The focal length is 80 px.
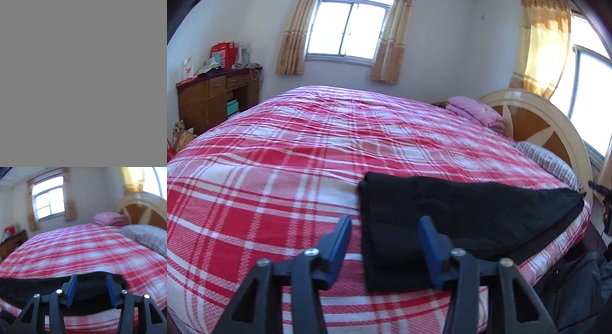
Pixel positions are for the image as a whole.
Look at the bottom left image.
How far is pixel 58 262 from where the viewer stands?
0.430 metres

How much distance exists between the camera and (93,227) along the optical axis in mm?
1069

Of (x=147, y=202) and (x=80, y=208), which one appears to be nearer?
(x=147, y=202)

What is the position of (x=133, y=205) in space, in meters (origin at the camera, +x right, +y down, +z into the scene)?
(0.677, -0.645, 0.804)

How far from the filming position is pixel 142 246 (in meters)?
0.412

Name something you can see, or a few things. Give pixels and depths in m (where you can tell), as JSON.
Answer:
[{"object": "folded pink blanket", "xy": [109, 218], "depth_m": 1.035}, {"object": "striped pillow", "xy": [153, 239], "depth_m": 0.346}, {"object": "pants", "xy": [39, 288]}]

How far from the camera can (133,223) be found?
93.5 cm

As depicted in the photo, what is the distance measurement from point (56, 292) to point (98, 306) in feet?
0.347

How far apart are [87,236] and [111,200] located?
1.570 m

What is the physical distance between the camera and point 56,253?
20.99 inches

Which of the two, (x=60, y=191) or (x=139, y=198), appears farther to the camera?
(x=60, y=191)

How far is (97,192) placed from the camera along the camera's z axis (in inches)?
73.27

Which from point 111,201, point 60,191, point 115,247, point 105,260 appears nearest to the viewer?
point 105,260

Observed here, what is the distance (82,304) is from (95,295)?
0.032 meters

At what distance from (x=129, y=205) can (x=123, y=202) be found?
18.0cm

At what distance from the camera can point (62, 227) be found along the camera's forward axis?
2.307 metres

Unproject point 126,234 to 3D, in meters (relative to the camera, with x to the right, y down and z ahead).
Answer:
(0.386, -0.155, 0.624)

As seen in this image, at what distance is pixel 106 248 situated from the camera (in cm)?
48.7
